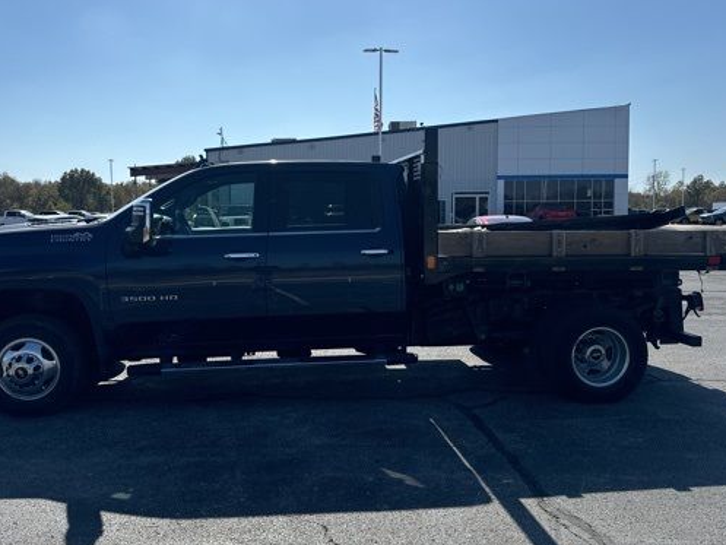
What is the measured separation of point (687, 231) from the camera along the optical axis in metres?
6.10

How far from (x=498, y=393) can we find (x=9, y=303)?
4581 millimetres

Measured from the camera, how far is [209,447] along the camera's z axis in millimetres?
5040

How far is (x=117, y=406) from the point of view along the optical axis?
604 centimetres

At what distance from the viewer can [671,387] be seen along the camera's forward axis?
22.5 feet

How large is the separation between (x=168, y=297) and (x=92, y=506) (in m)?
2.00

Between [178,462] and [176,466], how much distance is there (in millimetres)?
82

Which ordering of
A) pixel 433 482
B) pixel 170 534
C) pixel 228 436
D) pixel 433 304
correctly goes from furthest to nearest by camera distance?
1. pixel 433 304
2. pixel 228 436
3. pixel 433 482
4. pixel 170 534

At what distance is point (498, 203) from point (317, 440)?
35.2 m

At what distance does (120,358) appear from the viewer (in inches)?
228

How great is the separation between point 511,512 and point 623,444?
1.58m

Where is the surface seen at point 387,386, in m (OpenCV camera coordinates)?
(0.25, 1.14, 6.80)

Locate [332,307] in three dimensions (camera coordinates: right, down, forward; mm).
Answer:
(-271, 306, 5866)

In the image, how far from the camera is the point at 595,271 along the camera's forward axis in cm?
615

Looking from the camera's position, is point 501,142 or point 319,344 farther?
point 501,142

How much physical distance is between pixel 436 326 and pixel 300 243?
4.98ft

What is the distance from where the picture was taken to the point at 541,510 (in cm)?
408

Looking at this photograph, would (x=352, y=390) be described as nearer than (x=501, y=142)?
Yes

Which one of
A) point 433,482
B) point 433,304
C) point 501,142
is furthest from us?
point 501,142

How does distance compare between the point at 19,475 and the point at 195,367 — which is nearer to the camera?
the point at 19,475

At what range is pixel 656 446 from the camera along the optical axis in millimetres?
5196

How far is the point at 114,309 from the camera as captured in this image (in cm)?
559

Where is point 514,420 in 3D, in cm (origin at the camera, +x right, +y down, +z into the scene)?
(128, 124, 578)
